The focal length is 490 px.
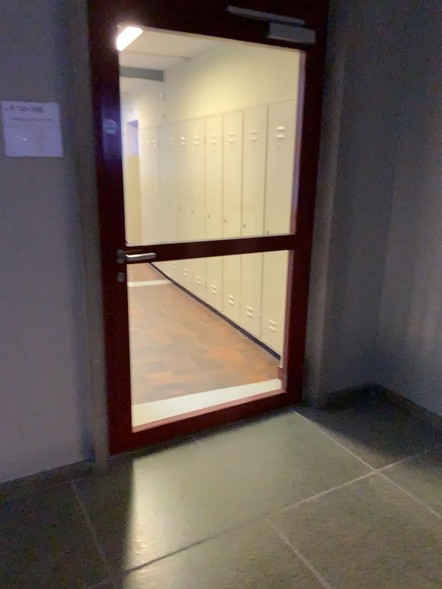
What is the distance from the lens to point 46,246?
2.07 metres

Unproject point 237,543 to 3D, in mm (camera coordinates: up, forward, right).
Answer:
(-1034, 1976, 69)

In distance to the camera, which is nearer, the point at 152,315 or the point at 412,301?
the point at 412,301

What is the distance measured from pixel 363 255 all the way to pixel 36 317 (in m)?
1.92

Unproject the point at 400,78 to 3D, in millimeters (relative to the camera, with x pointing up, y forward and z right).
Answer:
(1185, 2752, 1019)

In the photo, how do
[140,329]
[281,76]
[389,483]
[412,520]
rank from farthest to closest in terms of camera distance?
[140,329] → [281,76] → [389,483] → [412,520]

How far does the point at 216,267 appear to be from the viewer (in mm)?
4727

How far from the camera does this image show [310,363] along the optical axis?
3.01m

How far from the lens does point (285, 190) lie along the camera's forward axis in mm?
3418

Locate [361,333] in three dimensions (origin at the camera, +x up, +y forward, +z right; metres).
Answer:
(-0.30, 3.16, 0.92)

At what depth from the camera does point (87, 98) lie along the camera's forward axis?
6.49ft

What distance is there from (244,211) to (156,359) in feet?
4.52

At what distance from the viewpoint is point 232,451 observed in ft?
8.50

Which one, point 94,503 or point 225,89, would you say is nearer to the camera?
point 94,503

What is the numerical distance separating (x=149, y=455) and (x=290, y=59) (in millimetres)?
2610

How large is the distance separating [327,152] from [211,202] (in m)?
2.06

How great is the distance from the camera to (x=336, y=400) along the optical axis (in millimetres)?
3113

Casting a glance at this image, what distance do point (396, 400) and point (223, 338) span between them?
1620mm

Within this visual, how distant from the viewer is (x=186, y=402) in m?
3.11

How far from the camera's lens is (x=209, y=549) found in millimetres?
1937

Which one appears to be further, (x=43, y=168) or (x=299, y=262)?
(x=299, y=262)

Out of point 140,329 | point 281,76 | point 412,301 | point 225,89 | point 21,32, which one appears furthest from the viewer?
point 140,329

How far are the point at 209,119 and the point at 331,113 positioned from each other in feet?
6.76
